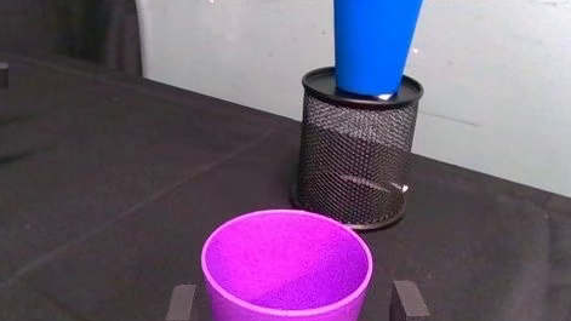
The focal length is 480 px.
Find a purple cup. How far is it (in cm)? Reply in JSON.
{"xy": [286, 271], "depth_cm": 21.6}
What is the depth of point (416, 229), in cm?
34.7
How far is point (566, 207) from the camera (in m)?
0.384
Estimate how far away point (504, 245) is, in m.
0.334
